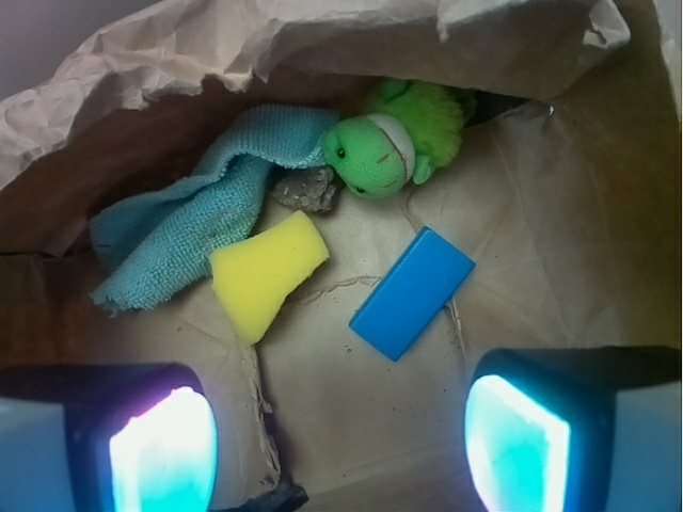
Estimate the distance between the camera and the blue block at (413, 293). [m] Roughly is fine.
About 0.17 meters.

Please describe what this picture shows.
The picture shows an open gripper above a brown paper surface with crumpled edges, on which lie a teal cloth, a green plush toy, a grey rock-like object, a yellow sponge-like piece and a blue rectangular block.

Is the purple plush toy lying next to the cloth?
The plush toy is green, not purple.

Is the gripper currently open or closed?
The gripper is open.

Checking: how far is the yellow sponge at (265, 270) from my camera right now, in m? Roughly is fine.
About 0.16 meters.

